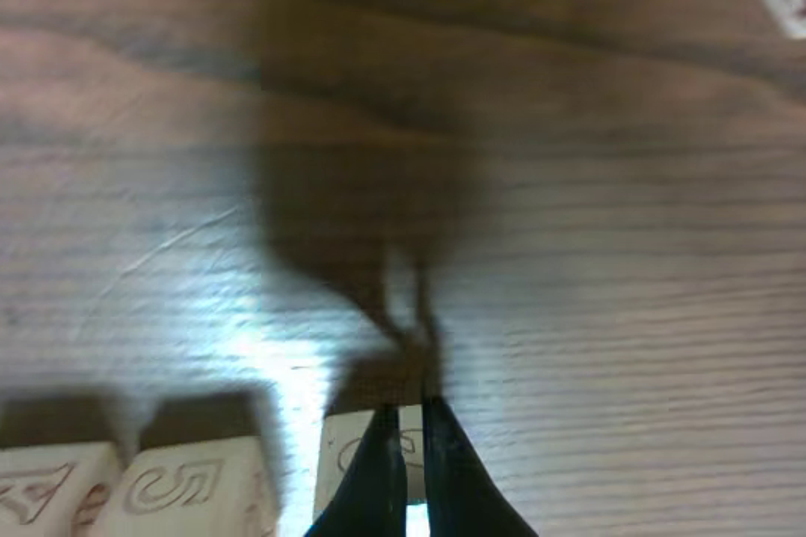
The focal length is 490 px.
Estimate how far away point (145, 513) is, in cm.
10.0
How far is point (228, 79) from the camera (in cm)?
9.2
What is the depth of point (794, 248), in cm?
11.4
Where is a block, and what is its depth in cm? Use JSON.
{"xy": [192, 490], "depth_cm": 10.5}
